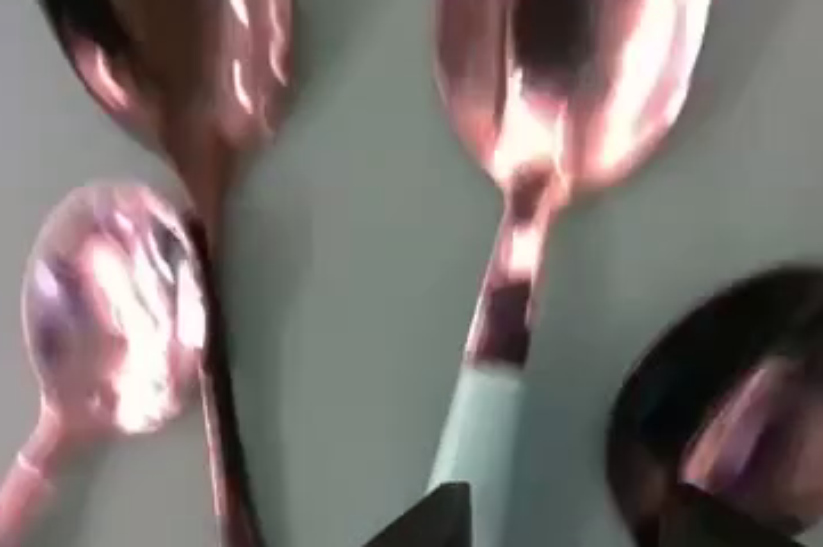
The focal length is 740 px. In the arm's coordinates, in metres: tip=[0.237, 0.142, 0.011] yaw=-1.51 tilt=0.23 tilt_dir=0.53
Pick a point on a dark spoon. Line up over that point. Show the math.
Dark spoon: pixel (769, 402)
Going straight down, the gripper lands at: (572, 477)
Gap right in the picture ≈ 0.032 m
Gap up in the picture ≈ 0.014 m
Picture right, in the arm's axes = (cos(yaw), sin(yaw)) = (cos(-1.51), sin(-1.51)) = (0.061, -0.998)
Picture up, in the arm's axes = (-sin(yaw), cos(yaw)) = (0.998, 0.061)
Move = gap right × picture right + gap up × picture up = 0.032 × (0.061, -0.998) + 0.014 × (0.998, 0.061) = (0.016, -0.031) m
New position = tip + move = (0.237, 0.142) + (0.016, -0.031) = (0.253, 0.111) m
Distance to move = √(0.016² + (-0.031)²) = 0.035 m
Lined up before the move (within 0.02 m)? 0.035 ≥ 0.02, so no
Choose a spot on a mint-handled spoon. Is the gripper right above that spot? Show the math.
Mint-handled spoon: pixel (530, 176)
Going straight down, the gripper lands at: (572, 477)
Gap right in the picture ≈ -0.007 m
Gap up in the picture ≈ 0.051 m
Picture right, in the arm's axes = (cos(yaw), sin(yaw)) = (cos(-1.51), sin(-1.51)) = (0.061, -0.998)
Picture up, in the arm's axes = (-sin(yaw), cos(yaw)) = (0.998, 0.061)
Move = gap right × picture right + gap up × picture up = -0.007 × (0.061, -0.998) + 0.051 × (0.998, 0.061) = (0.050, 0.010) m
New position = tip + move = (0.237, 0.142) + (0.050, 0.010) = (0.287, 0.152) m
Distance to move = √(0.050² + 0.010²) = 0.051 m
Lined up (within 0.02 m)? 0.051 ≥ 0.02, so no
